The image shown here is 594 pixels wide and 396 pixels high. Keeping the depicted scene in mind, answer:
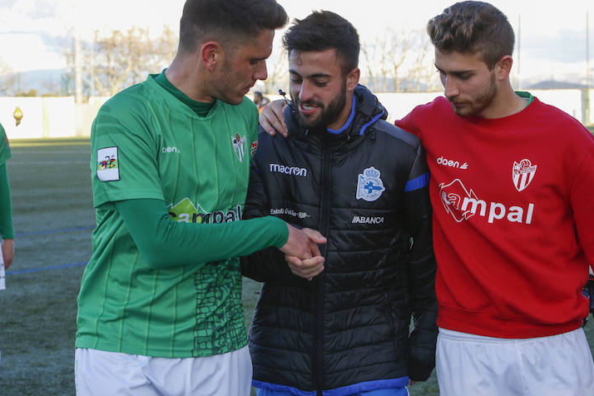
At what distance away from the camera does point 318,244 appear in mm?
2998

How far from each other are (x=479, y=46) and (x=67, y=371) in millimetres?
4664

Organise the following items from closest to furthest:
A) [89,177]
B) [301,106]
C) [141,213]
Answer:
[141,213] < [301,106] < [89,177]

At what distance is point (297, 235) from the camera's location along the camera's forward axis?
2.74 metres

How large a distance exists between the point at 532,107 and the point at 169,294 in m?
1.37

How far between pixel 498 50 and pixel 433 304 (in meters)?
0.95

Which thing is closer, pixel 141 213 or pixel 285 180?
pixel 141 213

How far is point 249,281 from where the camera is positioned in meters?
9.62

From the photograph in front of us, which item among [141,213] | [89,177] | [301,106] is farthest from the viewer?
[89,177]

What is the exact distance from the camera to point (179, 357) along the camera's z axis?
8.72 feet

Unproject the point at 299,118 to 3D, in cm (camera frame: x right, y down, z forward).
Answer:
(1, -29, 306)

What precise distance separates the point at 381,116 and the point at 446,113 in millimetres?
270

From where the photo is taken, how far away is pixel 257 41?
9.00ft

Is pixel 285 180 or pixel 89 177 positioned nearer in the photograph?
pixel 285 180

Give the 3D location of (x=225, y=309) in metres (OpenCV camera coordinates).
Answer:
(-0.24, 0.38, 2.81)

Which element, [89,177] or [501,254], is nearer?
[501,254]

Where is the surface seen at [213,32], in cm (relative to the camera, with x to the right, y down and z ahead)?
(-28, -54, 272)

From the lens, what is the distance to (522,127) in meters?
2.77

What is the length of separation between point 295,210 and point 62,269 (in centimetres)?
786

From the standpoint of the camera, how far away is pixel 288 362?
3085 mm

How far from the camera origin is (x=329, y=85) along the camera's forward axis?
9.97 ft

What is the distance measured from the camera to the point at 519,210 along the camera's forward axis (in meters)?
2.75

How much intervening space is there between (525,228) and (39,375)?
4.58 meters
